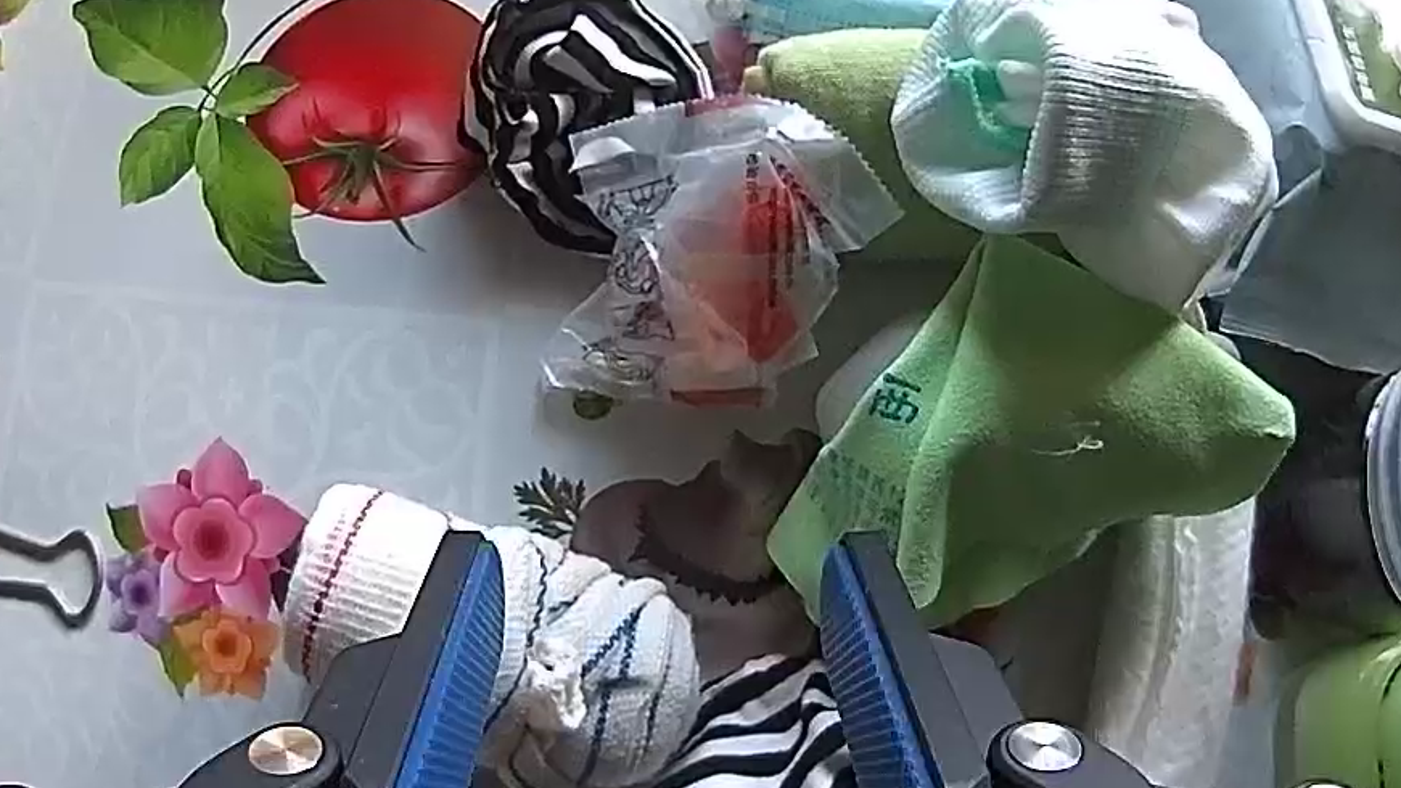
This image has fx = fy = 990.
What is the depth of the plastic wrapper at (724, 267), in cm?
21.4
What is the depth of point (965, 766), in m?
0.08
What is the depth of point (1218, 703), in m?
0.19
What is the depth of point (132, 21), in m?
0.24
